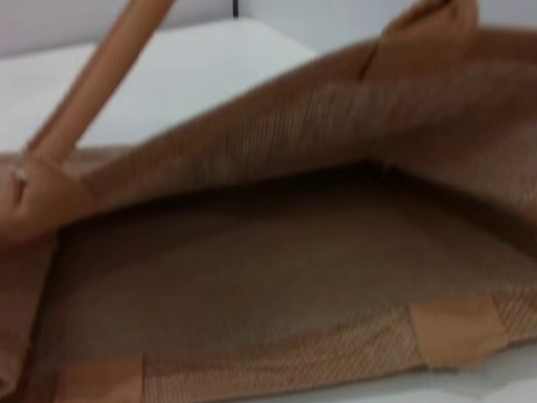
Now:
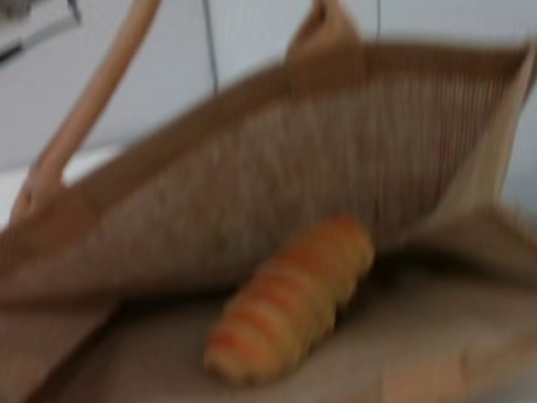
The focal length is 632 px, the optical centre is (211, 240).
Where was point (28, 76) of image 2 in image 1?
out of view
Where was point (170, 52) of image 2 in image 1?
out of view
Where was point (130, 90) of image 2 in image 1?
out of view
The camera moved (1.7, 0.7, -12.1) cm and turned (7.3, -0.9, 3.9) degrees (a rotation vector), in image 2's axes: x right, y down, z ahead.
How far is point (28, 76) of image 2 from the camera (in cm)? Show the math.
Same point in image 1: out of view, so can't triangulate
Estimated depth ≈ 87.2 cm
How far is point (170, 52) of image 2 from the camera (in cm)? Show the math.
Same point in image 1: out of view, so can't triangulate
Estimated depth ≈ 91.3 cm
